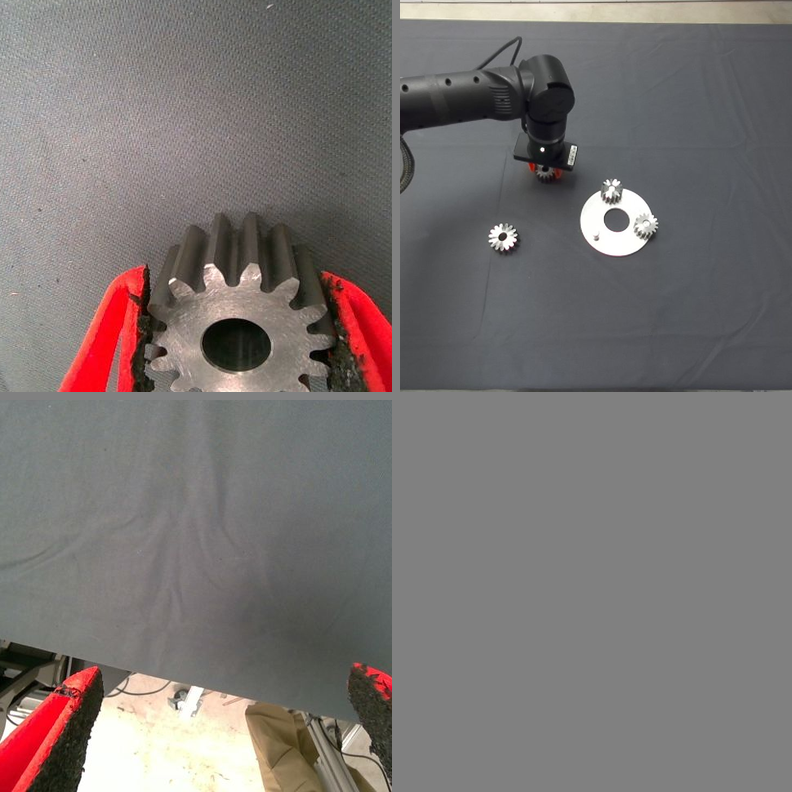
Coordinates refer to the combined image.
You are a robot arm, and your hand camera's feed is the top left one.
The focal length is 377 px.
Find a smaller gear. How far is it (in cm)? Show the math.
Pixel: (238, 343)
Edge pixels: (156, 318), (326, 309)
Size in the image = sqrt((326 - 156)^2 + (318 - 309)^2) = 170 px
Actual size: about 3.5 cm
Distance = focal length * actual size / size in the image = 377 * 3.5 / 170 = 7.8 cm
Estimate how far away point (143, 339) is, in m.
0.074
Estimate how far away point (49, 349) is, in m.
0.128
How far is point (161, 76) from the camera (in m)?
0.088
